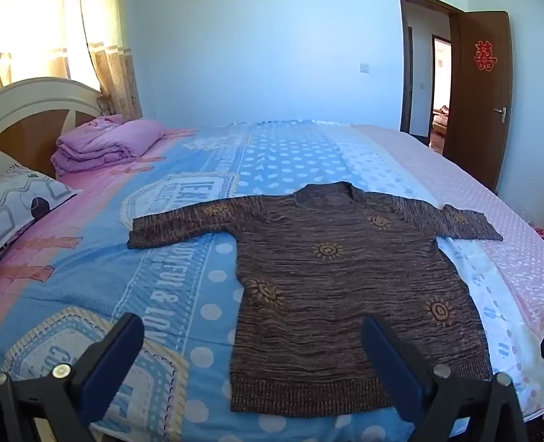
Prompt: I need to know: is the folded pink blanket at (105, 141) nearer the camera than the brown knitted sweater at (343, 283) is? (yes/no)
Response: no

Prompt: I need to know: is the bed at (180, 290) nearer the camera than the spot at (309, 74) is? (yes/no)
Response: yes

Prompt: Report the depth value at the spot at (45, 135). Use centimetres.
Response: Somewhere near 75.4 centimetres.

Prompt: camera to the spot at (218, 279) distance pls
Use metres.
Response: Depth: 0.362 metres.

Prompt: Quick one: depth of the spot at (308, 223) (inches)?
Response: It's roughly 19.3 inches from the lens.

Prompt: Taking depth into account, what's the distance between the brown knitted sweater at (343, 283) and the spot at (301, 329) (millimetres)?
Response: I get 96 millimetres.

